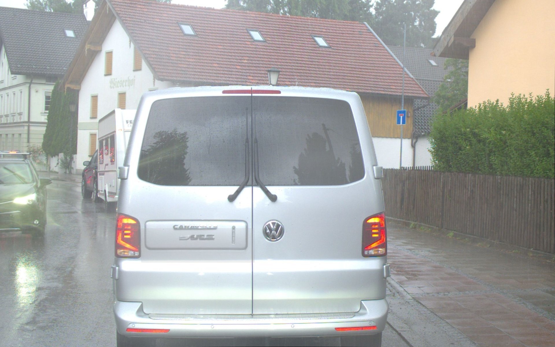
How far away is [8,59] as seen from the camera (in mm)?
79605

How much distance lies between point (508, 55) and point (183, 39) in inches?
1147

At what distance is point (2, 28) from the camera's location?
7703cm

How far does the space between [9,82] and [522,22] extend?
64012 millimetres

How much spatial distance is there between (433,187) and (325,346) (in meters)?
12.6

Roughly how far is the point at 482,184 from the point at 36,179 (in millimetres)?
8711

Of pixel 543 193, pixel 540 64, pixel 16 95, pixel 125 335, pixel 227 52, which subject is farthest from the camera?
pixel 16 95

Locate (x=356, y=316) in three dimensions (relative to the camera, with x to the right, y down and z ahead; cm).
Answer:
(51, 92, 629)

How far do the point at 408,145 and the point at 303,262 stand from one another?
46067mm

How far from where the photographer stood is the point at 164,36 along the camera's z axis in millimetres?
49014

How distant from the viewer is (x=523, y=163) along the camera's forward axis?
1476 centimetres

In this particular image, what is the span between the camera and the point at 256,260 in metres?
6.23

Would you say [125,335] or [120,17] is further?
[120,17]

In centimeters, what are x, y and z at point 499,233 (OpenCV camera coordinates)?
(343, 97, 1521)

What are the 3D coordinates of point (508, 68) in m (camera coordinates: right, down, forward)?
(5.20, -2.25, 22.17)

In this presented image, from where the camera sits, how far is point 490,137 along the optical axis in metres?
15.9

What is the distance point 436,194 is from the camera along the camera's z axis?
715 inches

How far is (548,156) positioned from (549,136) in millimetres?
301

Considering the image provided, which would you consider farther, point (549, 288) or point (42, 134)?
point (42, 134)

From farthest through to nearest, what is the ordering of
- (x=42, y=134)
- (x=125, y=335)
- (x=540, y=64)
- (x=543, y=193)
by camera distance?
(x=42, y=134)
(x=540, y=64)
(x=543, y=193)
(x=125, y=335)

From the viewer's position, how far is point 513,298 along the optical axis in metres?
10.1

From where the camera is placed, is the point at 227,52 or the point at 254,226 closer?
the point at 254,226

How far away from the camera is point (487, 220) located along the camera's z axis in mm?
15635
